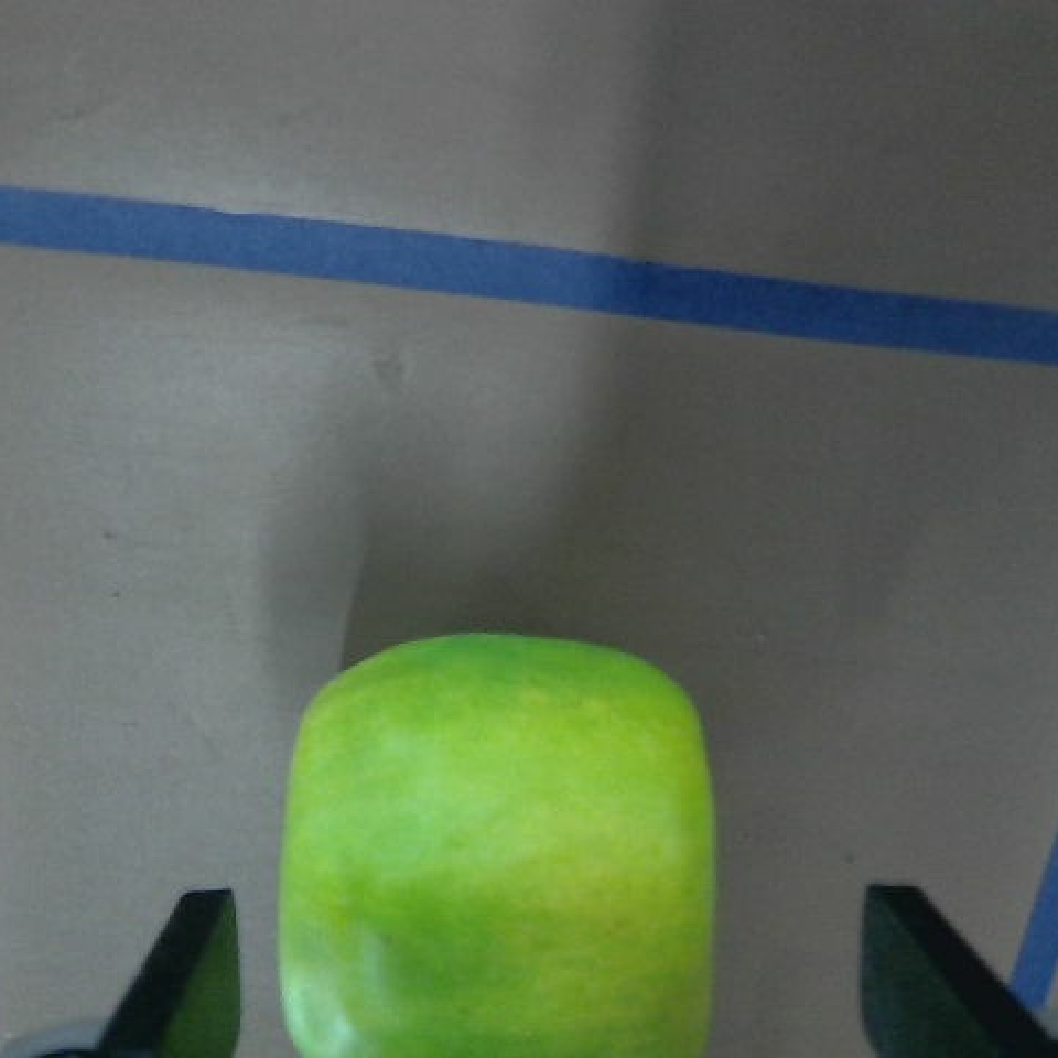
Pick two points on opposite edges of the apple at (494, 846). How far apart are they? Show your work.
Real size ≈ 6.6 cm
Endpoints: (285, 846), (713, 846)
Size in pixels = 713 - 285 = 428 px
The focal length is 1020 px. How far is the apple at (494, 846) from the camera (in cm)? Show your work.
Distance from the camera = focal length · real size / size in pixels = 1020 · 6.6 / 428 = 15.7 cm
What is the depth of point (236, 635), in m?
0.205
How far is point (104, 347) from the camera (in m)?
0.188
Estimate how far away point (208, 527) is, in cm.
19.8
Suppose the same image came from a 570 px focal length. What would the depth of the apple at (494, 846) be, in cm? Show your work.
Distance from the camera = focal length · real size / size in pixels = 570 · 6.6 / 428 = 8.8 cm
